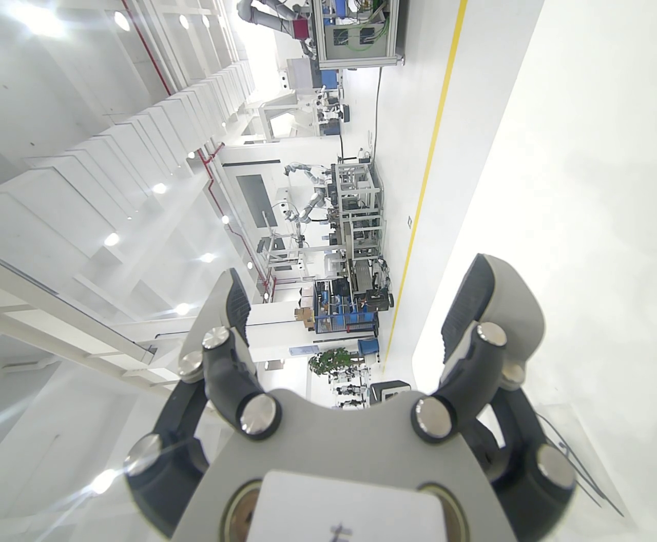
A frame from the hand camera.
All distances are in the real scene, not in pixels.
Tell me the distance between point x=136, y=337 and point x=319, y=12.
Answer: Looks like 5.9m.
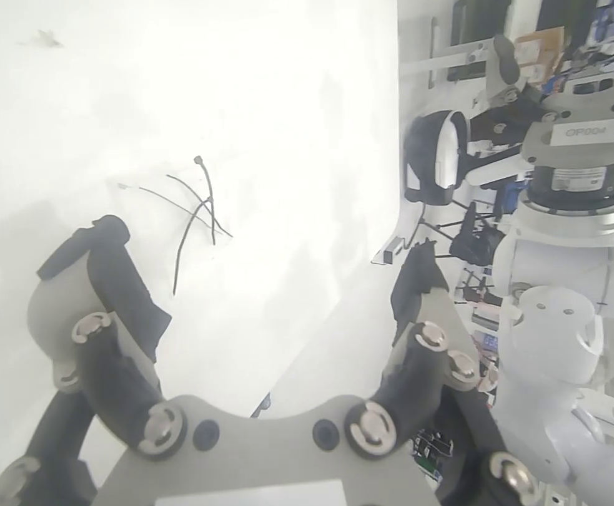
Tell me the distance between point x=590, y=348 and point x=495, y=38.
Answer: Looks like 0.3m.
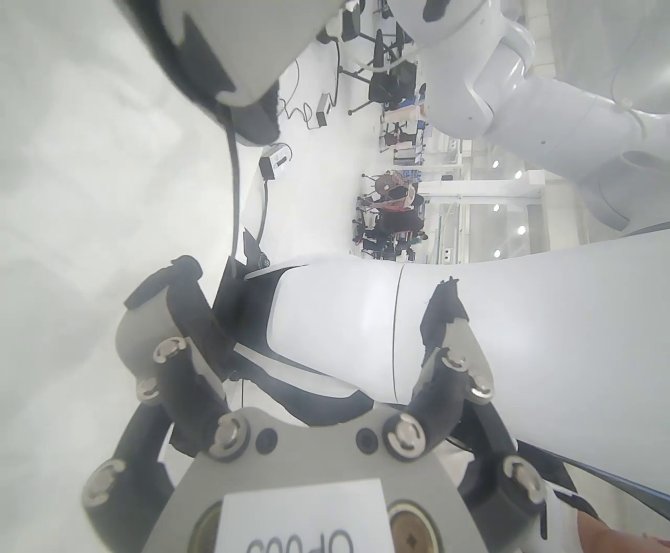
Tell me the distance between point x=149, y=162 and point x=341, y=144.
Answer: Looks like 3.1m.
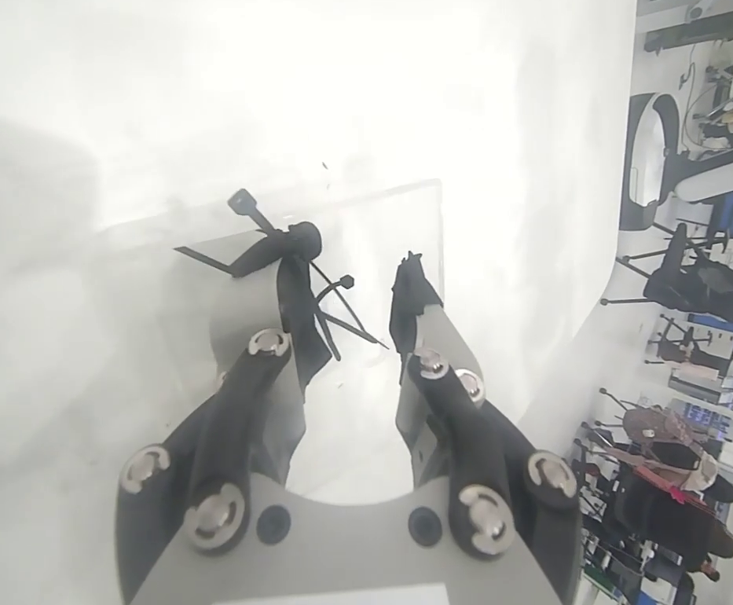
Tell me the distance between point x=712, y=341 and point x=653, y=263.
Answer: Looks like 2.3m.
